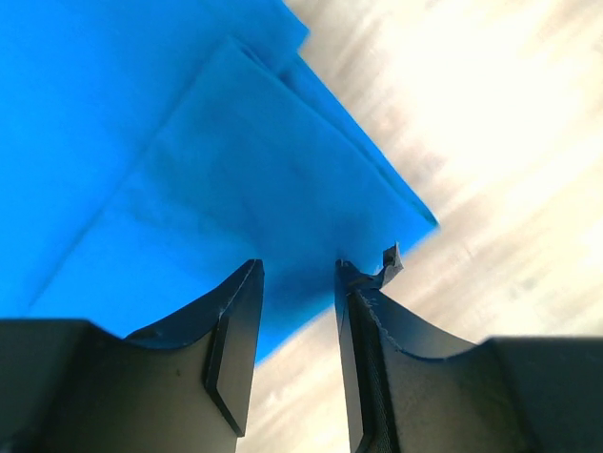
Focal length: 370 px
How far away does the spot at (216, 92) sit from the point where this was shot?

Around 131 mm

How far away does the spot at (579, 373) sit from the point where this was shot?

Around 32 mm

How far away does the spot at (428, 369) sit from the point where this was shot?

Around 44 mm

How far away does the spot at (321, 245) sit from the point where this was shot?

Around 152 mm

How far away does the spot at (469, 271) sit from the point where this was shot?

Around 158 mm

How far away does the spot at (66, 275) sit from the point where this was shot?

Around 170 mm

